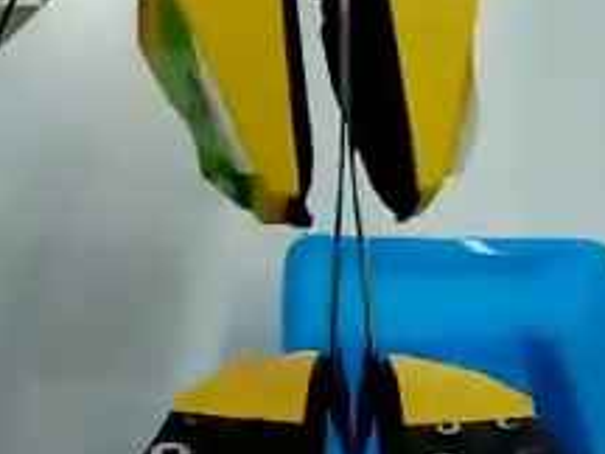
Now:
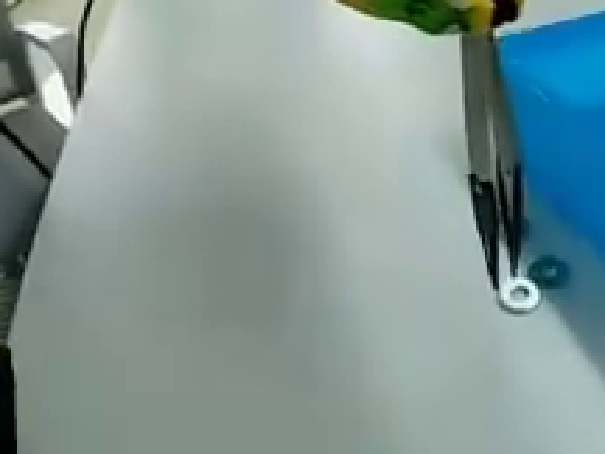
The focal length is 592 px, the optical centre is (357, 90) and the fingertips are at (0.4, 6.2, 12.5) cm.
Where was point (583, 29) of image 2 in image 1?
[476, 260]
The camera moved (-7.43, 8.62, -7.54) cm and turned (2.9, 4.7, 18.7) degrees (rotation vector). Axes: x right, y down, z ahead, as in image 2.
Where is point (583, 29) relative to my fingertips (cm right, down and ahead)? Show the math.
Same point in image 1: (476, 260)
Lens distortion: large, but it mostly cancels out here
With the camera's turn undone = (476, 260) rotated by (-2.9, -4.7, -18.7) degrees = (481, 250)
Parallax in y = 250 − 29 = 221 px
Pixels from centre = 250 − 90 = 160 px
Depth = (focal length × move down − pixels from centre × move ahead) / parallax = (592 × 8.62 − 160 × (-7.54)) / 221 = (5103.04 − (-1206.4)) / 221 = 6309.44 / 221 = 28.5 cm
Right of the camera ≈ 11.6 cm
Down from the camera ≈ -3.1 cm
Offset = (right, down, depth) − fingertips = (11.6, -3.1, 28.5) − (0.4, 6.2, 12.5) = (11.2, -9.3, 16.0) cm
If I closed now, would that point be between the fingertips? no
